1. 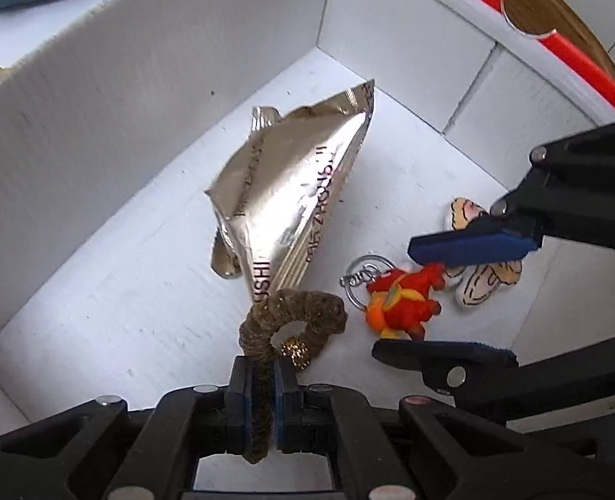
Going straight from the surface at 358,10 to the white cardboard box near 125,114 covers 14.6 centimeters.
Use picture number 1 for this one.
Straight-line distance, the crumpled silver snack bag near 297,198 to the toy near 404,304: 5.9 centimeters.
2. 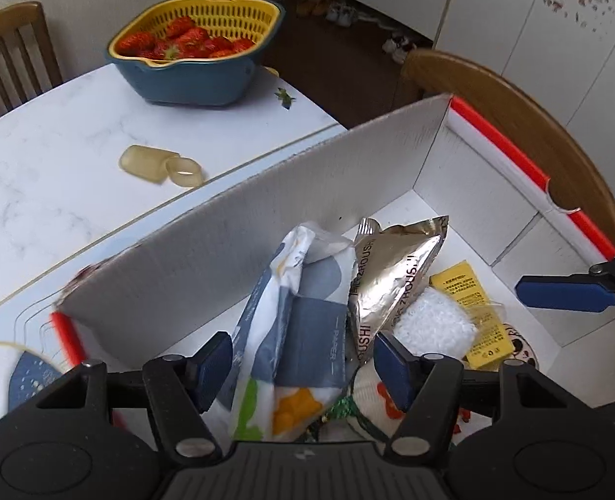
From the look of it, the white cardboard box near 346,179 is 23.2 centimeters from the camera.
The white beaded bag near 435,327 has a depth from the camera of 19.8 centimeters.
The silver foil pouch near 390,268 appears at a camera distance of 21.7 centimeters.
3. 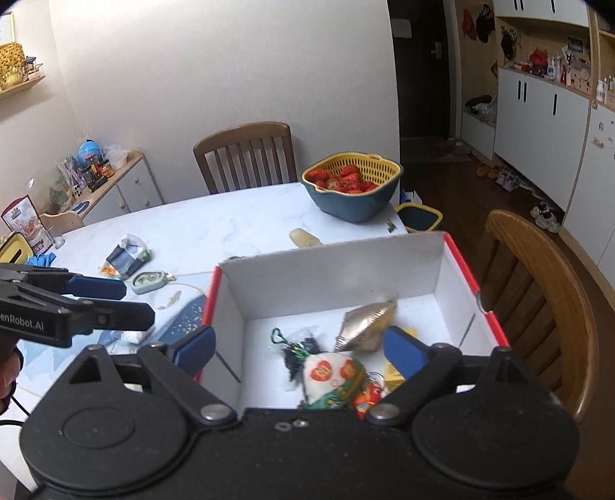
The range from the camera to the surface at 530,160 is 152.1 centimeters.
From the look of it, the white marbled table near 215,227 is 60.9 centimeters from the camera.
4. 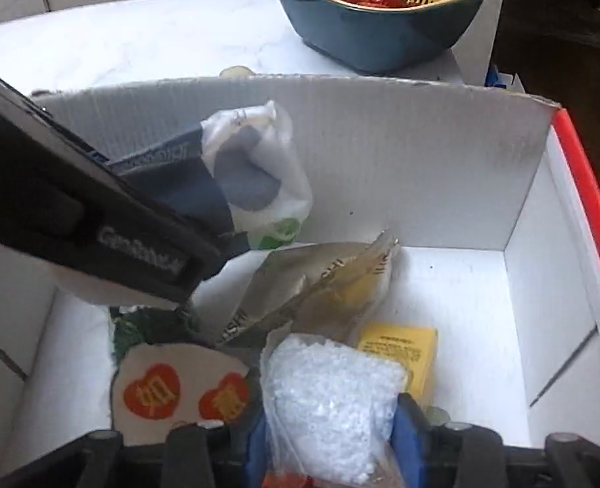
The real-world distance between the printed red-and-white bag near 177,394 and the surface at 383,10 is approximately 30.0 centimeters.
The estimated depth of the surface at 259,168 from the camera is 18.8 centimeters.
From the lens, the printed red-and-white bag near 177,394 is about 17.1 centimeters away.
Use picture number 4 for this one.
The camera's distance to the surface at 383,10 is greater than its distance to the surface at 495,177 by 9.7 centimeters.
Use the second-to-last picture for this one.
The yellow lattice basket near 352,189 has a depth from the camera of 50.9 centimeters.
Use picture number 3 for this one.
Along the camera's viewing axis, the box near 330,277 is 35.4 centimeters out.
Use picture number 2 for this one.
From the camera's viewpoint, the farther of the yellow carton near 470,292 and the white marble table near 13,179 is the white marble table.
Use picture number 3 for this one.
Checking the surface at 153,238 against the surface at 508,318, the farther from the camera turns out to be the surface at 153,238.
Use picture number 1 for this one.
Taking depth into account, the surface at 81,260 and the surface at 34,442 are 14.5 centimeters apart.
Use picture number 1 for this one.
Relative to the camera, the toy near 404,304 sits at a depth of 17.1 centimeters.
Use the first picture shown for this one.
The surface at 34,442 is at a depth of 7.0 centimeters.
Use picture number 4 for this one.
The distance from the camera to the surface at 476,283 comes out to 26.5 centimeters.
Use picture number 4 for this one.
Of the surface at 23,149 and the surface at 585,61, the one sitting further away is the surface at 585,61.
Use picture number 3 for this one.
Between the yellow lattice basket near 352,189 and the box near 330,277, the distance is 22.5 centimeters.
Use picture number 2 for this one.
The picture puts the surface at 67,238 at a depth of 27.0 centimeters.
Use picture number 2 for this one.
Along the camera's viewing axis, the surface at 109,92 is 37.4 centimeters out.
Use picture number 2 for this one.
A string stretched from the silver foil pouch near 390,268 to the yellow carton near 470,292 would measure 5.9 centimeters.
